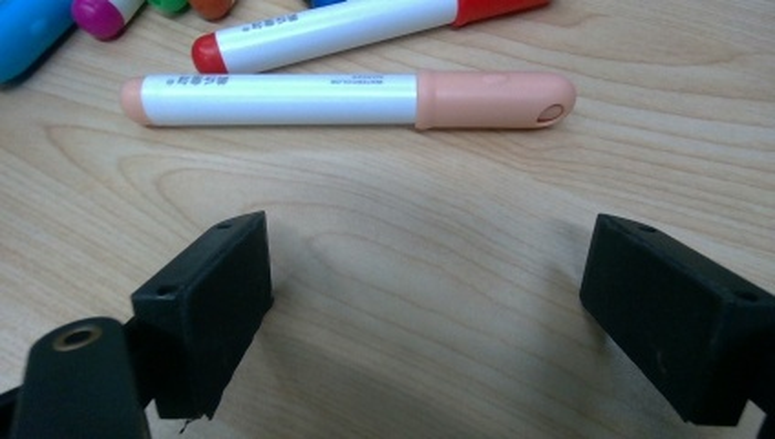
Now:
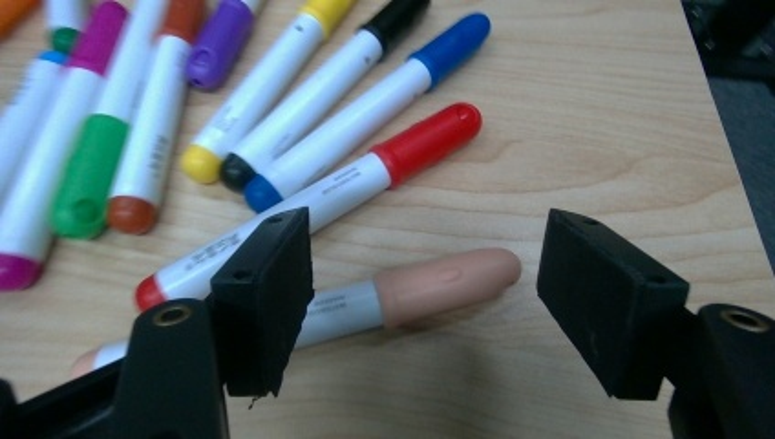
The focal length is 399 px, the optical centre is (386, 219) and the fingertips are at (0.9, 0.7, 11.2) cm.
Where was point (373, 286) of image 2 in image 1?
[415, 77]
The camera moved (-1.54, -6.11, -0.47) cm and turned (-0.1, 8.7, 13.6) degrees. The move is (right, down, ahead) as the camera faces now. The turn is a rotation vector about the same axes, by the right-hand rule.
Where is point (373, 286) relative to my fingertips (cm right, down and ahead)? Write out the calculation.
Same point in image 1: (415, 77)
Lens distortion: small
With the camera's turn undone = (415, 77) rotated by (0.1, -8.7, -13.6) degrees = (320, 80)
Parallax in y = 80 - 286 = -206 px
Pixels from centre = 80 - 219 = -139 px
Depth = (focal length · move down - pixels from centre · move ahead) / parallax = (399 · (-6.11) - (-139) · (-0.47)) / (-206) = (-2437.89 - 65.33) / (-206) = -2503.22 / (-206) = 12.2 cm
Right of the camera = (x - centre x) · depth / focal length = (373 - 386) · 12.2 / 399 = -0.4 cm
Down from the camera = (y - centre y) · depth / focal length = (286 - 219) · 12.2 / 399 = 2.0 cm
Offset = (right, down, depth) - fingertips = (-0.4, 2.0, 12.2) - (0.9, 0.7, 11.2) = (-1.3, 1.3, 1.0) cm
Is that point where the fingertips would close? maybe
